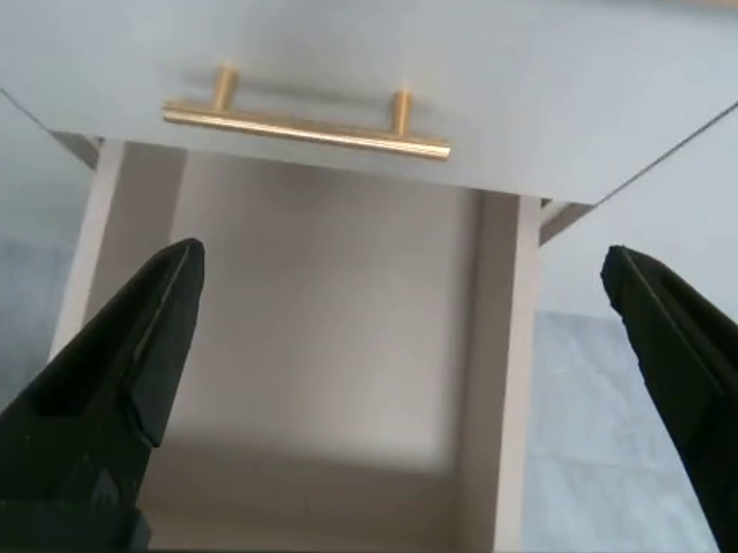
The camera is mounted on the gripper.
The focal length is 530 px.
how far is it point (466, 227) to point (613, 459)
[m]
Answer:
Best guess: 0.545 m.
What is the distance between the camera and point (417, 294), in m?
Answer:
That's 0.526 m.
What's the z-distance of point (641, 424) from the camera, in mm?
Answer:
The camera is 857 mm from point (641, 424).
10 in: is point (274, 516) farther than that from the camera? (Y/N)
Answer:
Y
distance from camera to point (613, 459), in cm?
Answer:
The camera is 84.3 cm from point (613, 459).
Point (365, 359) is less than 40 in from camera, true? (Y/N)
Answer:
Y
